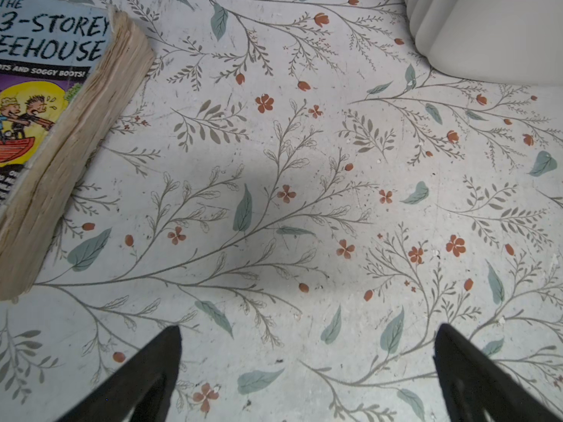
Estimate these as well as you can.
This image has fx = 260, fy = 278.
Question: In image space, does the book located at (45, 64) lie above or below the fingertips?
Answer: above

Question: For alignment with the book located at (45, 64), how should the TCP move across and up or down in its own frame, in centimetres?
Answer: left by 18.6 centimeters / up by 8.3 centimeters

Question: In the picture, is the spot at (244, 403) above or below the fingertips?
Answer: below

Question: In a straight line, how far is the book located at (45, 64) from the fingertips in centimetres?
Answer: 25.1 centimeters

